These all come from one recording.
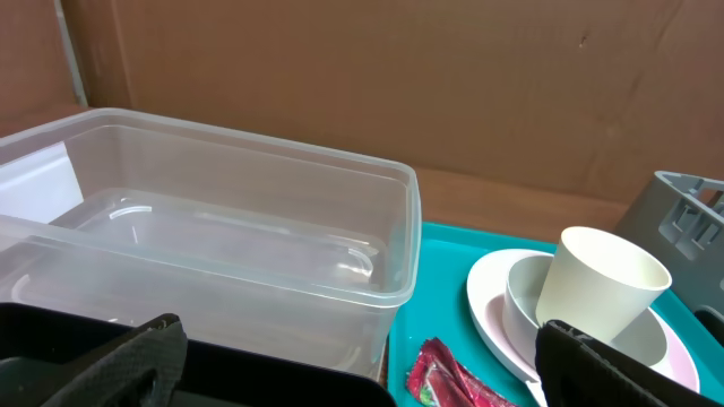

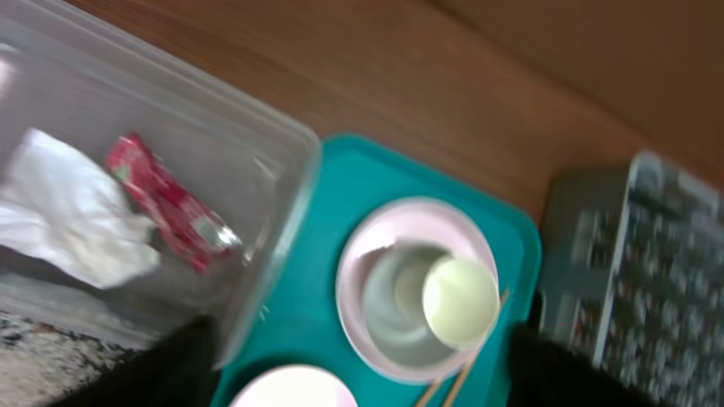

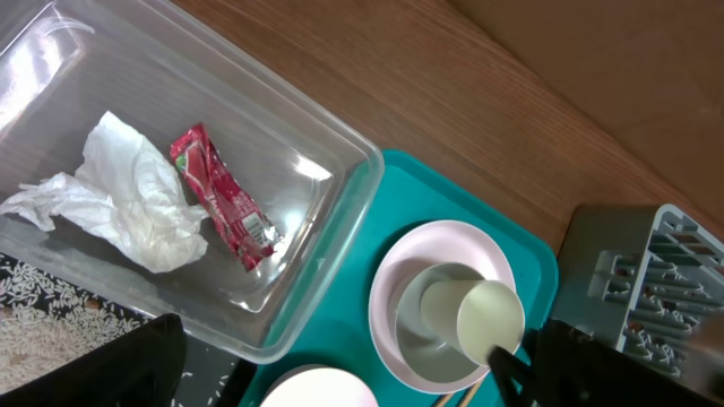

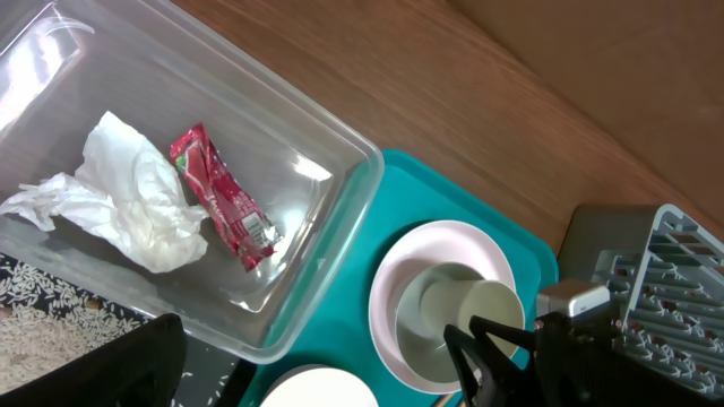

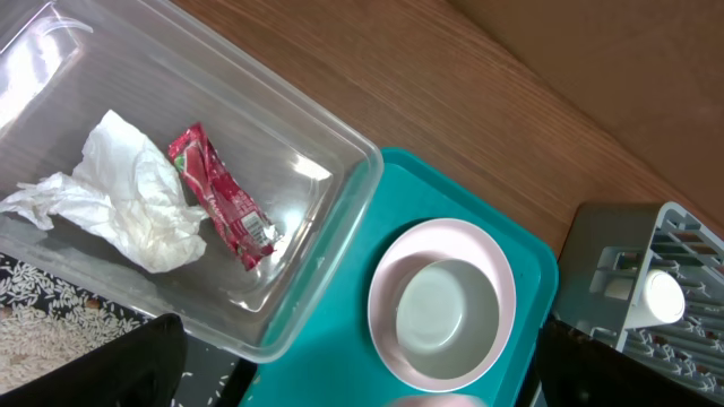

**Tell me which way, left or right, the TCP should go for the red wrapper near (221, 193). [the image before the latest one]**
left

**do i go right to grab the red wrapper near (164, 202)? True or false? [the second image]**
false

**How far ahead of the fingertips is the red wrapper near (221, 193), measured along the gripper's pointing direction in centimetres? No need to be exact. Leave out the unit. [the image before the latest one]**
23

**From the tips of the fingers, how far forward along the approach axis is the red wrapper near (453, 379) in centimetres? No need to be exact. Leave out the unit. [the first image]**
11

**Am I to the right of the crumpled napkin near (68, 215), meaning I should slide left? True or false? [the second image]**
true

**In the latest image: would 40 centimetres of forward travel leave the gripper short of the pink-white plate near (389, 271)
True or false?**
false

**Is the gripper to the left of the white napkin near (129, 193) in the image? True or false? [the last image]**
false

